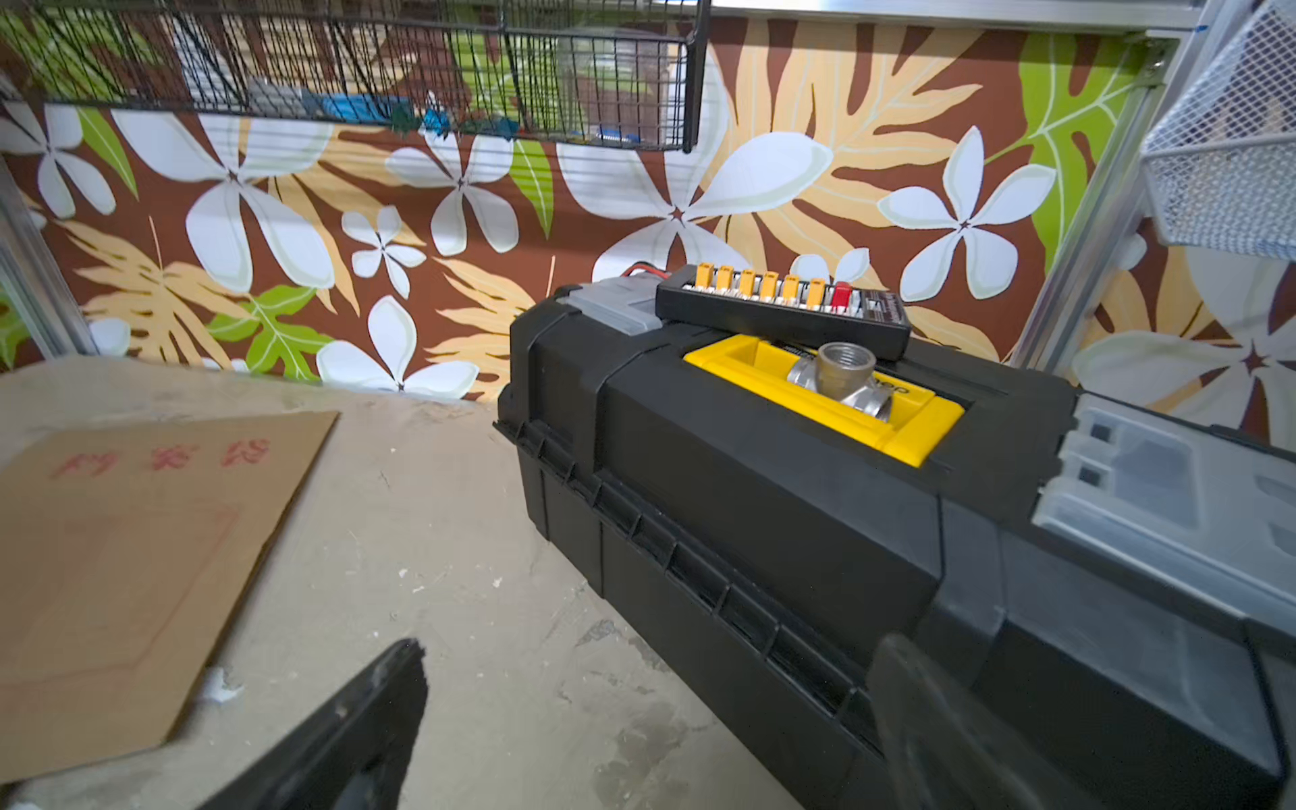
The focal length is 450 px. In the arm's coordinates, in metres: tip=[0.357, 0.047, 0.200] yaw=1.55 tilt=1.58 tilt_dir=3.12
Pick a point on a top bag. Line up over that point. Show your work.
Top bag: at (141, 548)
Spot straight below the gripper: below the image
Gap right in the image ≈ -0.372 m
Gap up in the image ≈ 0.191 m
Image right, in the arm's axes = (cos(yaw), sin(yaw)) = (cos(1.55), sin(1.55)) = (0.021, 1.000)
Image up, in the arm's axes = (-sin(yaw), cos(yaw)) = (-1.000, 0.021)
Move = gap right × image right + gap up × image up = -0.372 × (0.021, 1.000) + 0.191 × (-1.000, 0.021) = (-0.199, -0.368) m
Target = tip + move = (0.357, 0.047) + (-0.199, -0.368) = (0.158, -0.321) m
Distance to move = √((-0.199)² + (-0.368)²) = 0.418 m
Already lined up (within 0.02 m)? 0.418 ≥ 0.02, so no
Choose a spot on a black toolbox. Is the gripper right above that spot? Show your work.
Black toolbox: at (771, 491)
Spot straight below the gripper: below the image
Gap right in the image ≈ 0.049 m
Gap up in the image ≈ 0.087 m
Image right, in the arm's axes = (cos(yaw), sin(yaw)) = (cos(1.55), sin(1.55)) = (0.021, 1.000)
Image up, in the arm's axes = (-sin(yaw), cos(yaw)) = (-1.000, 0.021)
Move = gap right × image right + gap up × image up = 0.049 × (0.021, 1.000) + 0.087 × (-1.000, 0.021) = (-0.086, 0.051) m
Target = tip + move = (0.357, 0.047) + (-0.086, 0.051) = (0.271, 0.098) m
Distance to move = √((-0.086)² + 0.051²) = 0.100 m
Lined up (within 0.02 m)? 0.100 ≥ 0.02, so no
